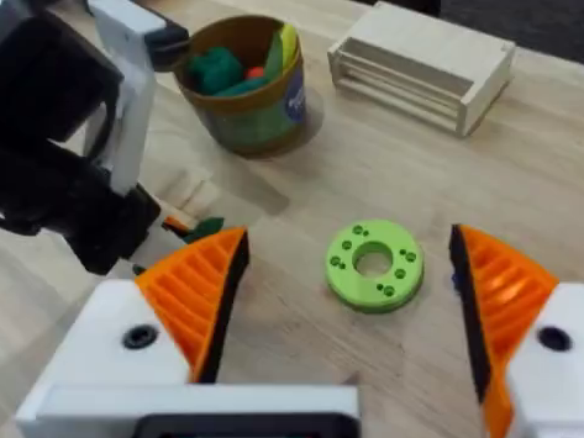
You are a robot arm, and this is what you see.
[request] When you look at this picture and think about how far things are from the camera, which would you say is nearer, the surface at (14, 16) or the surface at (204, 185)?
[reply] The surface at (14, 16).
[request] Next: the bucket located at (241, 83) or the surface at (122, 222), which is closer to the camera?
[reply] The surface at (122, 222).
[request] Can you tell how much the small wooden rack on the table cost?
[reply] No, the photo doesn't show what the wooden rack cost.
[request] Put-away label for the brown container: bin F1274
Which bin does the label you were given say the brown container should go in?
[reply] Bin F1274
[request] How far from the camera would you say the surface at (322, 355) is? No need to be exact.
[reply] 39 cm.
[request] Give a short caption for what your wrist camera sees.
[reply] Robot grippers over a cluttered wooden tabletop
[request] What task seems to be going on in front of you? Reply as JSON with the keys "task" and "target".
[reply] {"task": "reaching to grasp an object on the table", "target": "green ring-shaped disc"}
